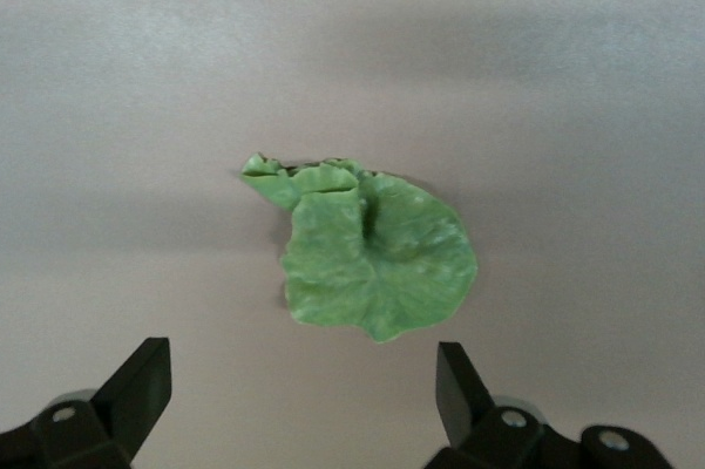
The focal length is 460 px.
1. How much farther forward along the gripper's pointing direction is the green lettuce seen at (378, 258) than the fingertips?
103 millimetres.
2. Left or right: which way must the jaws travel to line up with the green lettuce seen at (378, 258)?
Right.
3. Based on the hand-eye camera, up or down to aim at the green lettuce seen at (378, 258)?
Up.
